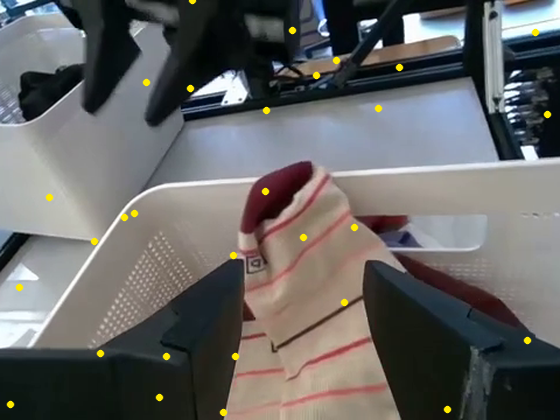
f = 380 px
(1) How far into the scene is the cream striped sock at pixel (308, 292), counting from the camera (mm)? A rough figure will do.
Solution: 188
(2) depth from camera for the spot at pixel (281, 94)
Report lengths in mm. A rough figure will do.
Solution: 704
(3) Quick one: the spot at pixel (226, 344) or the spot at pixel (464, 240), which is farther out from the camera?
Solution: spot at pixel (464, 240)
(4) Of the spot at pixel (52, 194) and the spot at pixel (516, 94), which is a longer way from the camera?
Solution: spot at pixel (516, 94)
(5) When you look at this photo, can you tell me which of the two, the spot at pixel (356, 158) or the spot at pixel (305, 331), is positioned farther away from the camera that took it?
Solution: spot at pixel (356, 158)
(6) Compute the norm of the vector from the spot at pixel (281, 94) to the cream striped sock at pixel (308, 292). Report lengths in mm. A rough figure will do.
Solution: 575
